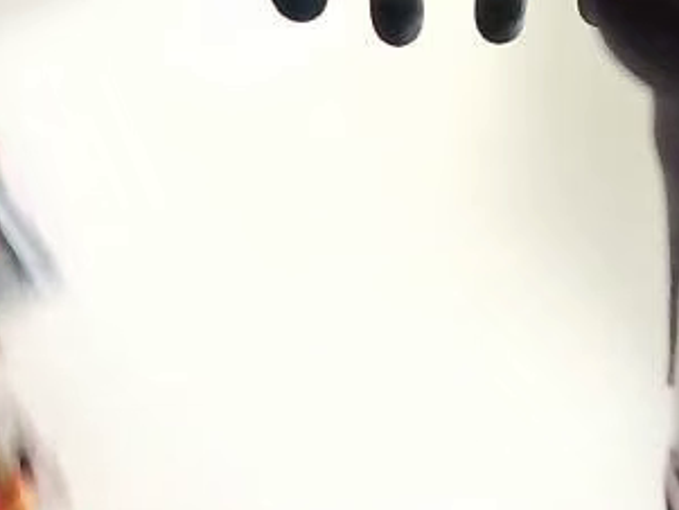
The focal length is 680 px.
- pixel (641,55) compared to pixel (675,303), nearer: pixel (641,55)
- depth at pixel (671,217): 7.9 centimeters
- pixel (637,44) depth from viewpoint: 6.5 centimeters
